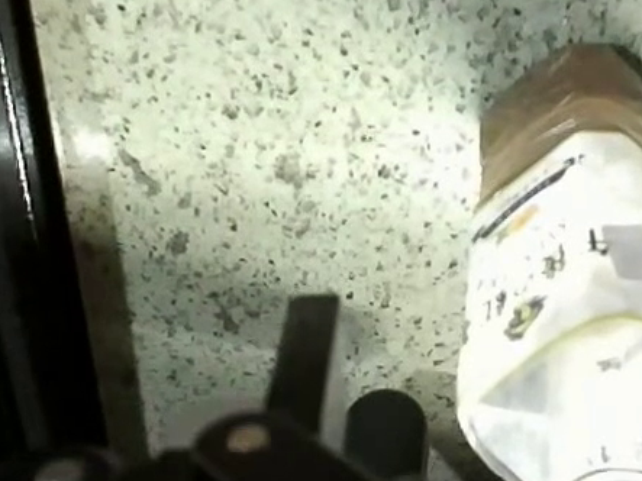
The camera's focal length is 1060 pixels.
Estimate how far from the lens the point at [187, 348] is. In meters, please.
Close to 0.452 m.
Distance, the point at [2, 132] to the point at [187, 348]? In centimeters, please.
Roughly 12.3 cm.
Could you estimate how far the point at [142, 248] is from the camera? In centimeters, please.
I'd estimate 42.7 cm.
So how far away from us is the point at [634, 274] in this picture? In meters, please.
0.224 m, roughly.
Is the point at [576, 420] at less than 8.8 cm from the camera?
Nope
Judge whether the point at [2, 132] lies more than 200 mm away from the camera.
Yep
